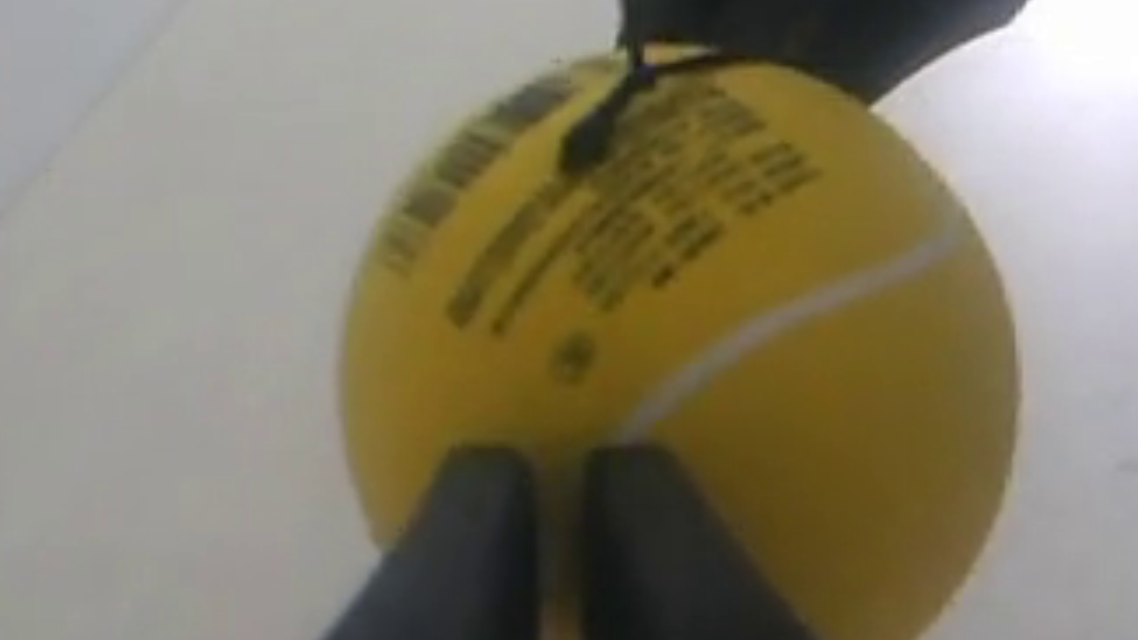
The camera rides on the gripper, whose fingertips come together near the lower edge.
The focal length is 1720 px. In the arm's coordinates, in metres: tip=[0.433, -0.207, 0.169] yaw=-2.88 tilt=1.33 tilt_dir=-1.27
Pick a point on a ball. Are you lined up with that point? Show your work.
Ball: pixel (677, 361)
Where the gripper would land if lowered vertically: below the picture
Error right in the picture ≈ 0.008 m
Error up in the picture ≈ 0.015 m
Picture right, in the arm's axes = (cos(yaw), sin(yaw)) = (cos(-2.88), sin(-2.88)) = (-0.966, -0.259)
Picture up, in the arm's axes = (-sin(yaw), cos(yaw)) = (0.259, -0.966)
Move = error right · picture right + error up · picture up = 0.008 · (-0.966, -0.259) + 0.015 · (0.259, -0.966) = (-0.004, -0.017) m
Goal = tip + move = (0.433, -0.207) + (-0.004, -0.017) = (0.429, -0.224) m
Length of the move = √((-0.004)² + (-0.017)²) = 0.017 m
Lined up (within 0.02 m)? 0.017 < 0.02, so yes
